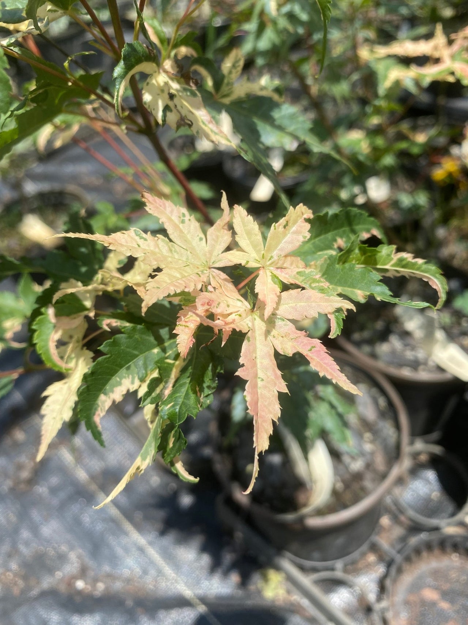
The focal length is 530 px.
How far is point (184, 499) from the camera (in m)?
0.694
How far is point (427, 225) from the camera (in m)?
0.775
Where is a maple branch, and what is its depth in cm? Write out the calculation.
Position in the image: (165, 153)
Endpoints: (129, 80), (211, 225)
Size in the image = √((211 − 129)² + (225 − 80)²) = 167 px
Actual size ≈ 13.2 cm
Distance from the camera = focal length × actual size / size in the image = 530 × 13.2 / 167 = 41.9 cm
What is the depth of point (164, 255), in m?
0.321
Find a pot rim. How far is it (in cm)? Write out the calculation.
Position in the image: (355, 507)
Endpoints: (275, 522), (406, 411)
Size in the image = √((406 − 275)² + (522 − 411)²) = 172 px
Actual size ≈ 18.2 cm
Distance from the camera = focal length × actual size / size in the image = 530 × 18.2 / 172 = 56.1 cm
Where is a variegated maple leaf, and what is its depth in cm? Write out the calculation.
Position in the image: (267, 344)
Endpoints: (252, 487), (259, 299)
Size in the image = √((259 − 252)² + (487 − 299)²) = 188 px
Actual size ≈ 10.9 cm
Distance from the camera = focal length × actual size / size in the image = 530 × 10.9 / 188 = 30.7 cm
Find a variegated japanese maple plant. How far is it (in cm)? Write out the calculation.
Position in the image: (214, 305)
Endpoints: (45, 393), (392, 246)
Size in the image = √((392 − 45)² + (393 − 246)²) = 377 px
Actual size ≈ 23.5 cm
Distance from the camera = focal length × actual size / size in the image = 530 × 23.5 / 377 = 33.0 cm
